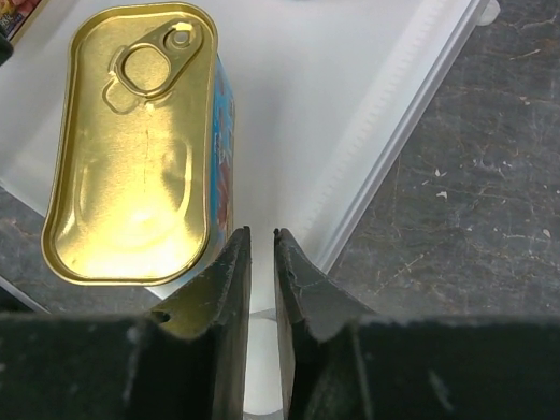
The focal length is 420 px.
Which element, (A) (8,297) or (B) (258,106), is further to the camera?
(A) (8,297)

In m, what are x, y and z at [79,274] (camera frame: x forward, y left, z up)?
(0.129, 0.063, -0.020)

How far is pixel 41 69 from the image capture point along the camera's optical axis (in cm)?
20.5

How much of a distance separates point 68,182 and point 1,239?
19.38 inches

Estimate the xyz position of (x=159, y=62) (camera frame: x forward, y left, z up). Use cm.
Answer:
(14.4, 4.2, 5.2)

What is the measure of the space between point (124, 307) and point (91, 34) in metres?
0.409

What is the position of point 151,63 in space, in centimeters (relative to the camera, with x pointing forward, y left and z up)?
(14.5, 4.6, 5.2)

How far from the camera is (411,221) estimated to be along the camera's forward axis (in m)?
0.471

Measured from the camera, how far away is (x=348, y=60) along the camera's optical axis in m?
0.185

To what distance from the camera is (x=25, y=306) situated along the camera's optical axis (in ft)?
1.673

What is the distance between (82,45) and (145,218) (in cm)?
7.2

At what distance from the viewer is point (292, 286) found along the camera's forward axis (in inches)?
3.72

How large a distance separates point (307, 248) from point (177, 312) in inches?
3.87

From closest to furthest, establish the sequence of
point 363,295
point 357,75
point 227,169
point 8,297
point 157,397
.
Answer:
point 157,397, point 227,169, point 357,75, point 363,295, point 8,297

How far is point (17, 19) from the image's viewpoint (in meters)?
0.204

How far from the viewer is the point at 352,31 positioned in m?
0.187

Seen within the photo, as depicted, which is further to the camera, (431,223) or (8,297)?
(8,297)

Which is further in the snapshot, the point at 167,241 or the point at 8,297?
the point at 8,297

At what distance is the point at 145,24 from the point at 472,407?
156 millimetres

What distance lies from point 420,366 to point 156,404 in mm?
25

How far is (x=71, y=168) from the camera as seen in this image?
0.139m

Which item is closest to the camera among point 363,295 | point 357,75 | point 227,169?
point 227,169

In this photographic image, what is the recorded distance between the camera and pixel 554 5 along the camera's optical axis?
1.595 ft
